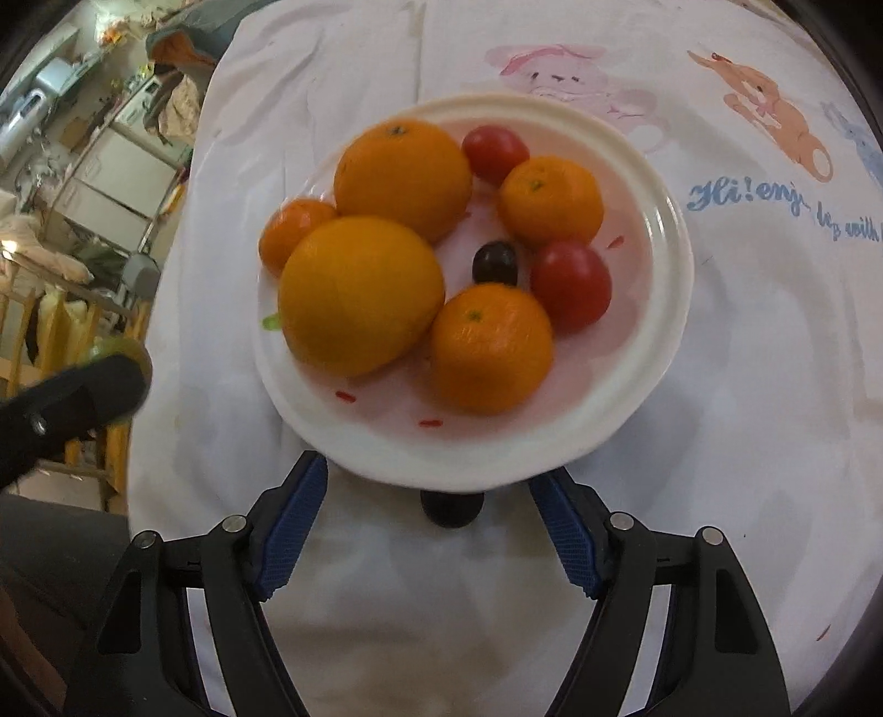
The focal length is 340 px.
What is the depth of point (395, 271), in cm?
10.2
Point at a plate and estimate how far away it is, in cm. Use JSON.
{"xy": [381, 427], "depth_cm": 12.6}
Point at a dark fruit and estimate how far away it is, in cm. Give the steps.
Position in the image: (495, 265)
Edge pixels: (473, 260), (517, 263)
Apparent size = sqrt((517 - 473)**2 + (263 - 260)**2) = 44 px
Physical size ~ 1.7 cm
Depth = focal length * physical size / apparent size = 340 * 1.7 / 44 = 13.1 cm
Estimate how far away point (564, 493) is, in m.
0.086
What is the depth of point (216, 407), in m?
0.157
